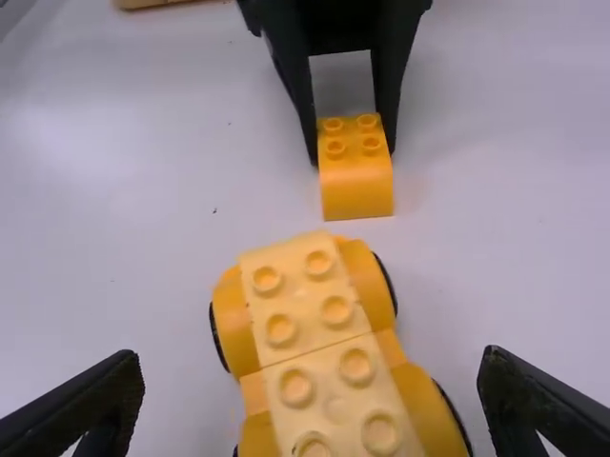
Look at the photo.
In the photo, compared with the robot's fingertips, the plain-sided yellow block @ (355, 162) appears higher.
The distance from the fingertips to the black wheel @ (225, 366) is 4 centimeters.
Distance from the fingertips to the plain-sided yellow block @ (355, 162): 10 centimeters.
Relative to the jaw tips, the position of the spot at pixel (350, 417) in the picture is lower.
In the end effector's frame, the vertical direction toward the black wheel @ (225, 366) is down.
